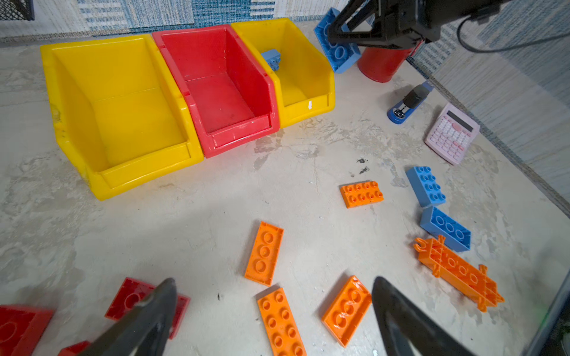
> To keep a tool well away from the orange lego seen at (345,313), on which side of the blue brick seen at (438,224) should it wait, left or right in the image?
Right.
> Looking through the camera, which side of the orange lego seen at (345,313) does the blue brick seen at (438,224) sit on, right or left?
Right.
